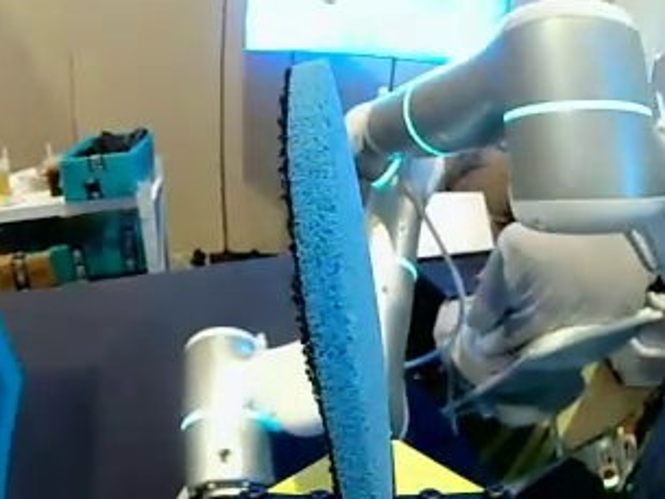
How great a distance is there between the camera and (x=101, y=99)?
202.8cm

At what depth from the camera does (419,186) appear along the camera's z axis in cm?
65.0

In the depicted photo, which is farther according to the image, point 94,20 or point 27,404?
point 94,20

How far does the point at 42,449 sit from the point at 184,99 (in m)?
1.877

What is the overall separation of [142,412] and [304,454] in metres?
0.252

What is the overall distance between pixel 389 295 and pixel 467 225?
3.616 feet

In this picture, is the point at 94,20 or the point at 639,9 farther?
the point at 639,9

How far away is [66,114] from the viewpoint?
2036mm

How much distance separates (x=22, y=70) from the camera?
6.205 ft

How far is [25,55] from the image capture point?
185.7cm

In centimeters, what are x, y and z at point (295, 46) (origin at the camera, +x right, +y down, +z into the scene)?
(-16.6, -83.7, 177.9)

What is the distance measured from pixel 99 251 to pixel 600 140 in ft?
5.959

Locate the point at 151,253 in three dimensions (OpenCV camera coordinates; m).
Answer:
(-0.703, 0.012, 1.695)

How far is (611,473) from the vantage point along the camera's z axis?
3.044 ft

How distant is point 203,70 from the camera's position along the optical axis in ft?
6.656

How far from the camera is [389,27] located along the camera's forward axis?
5.386ft

